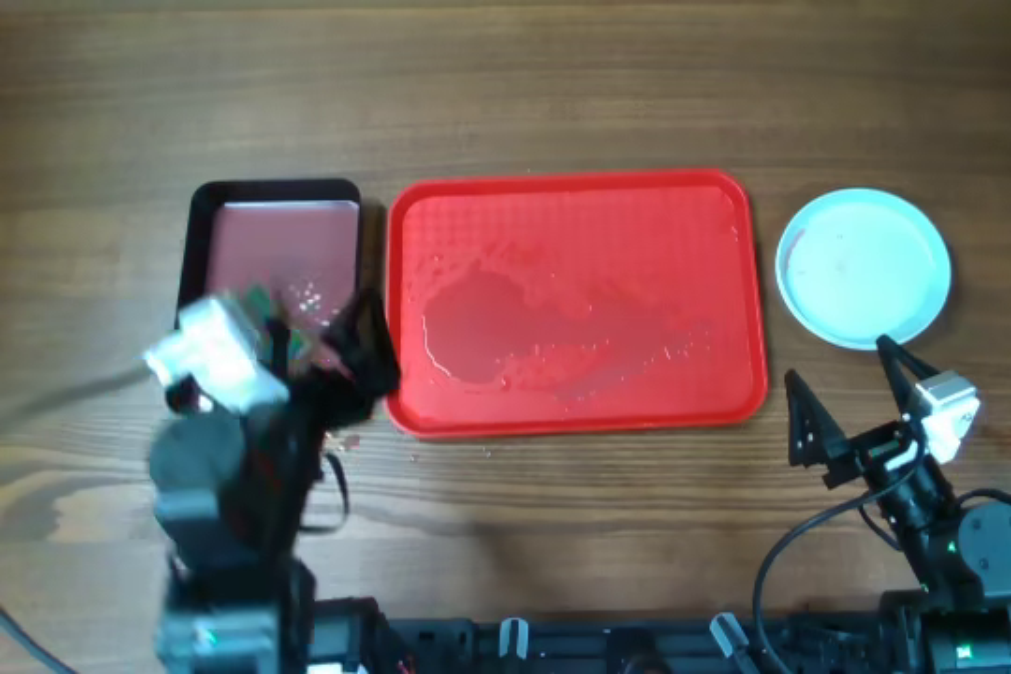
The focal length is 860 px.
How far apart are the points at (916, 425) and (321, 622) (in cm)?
52.4
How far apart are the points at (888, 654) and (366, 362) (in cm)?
48.6
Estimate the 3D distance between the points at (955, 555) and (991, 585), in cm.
3.0
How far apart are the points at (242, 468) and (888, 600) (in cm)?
52.7
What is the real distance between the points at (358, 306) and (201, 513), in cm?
20.1
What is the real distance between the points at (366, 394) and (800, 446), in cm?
35.3
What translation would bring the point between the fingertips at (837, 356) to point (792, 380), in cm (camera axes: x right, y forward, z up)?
-4.4, -2.3, -2.0
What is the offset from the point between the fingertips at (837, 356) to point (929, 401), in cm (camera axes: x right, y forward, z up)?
7.4, -1.4, -3.8
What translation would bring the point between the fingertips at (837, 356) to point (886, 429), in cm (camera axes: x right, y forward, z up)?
2.2, -5.9, -5.6
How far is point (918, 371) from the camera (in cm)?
72.1
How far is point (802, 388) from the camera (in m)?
0.700
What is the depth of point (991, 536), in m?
0.588
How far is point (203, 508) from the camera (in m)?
0.471
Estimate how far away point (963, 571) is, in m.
0.602
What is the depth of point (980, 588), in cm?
58.3
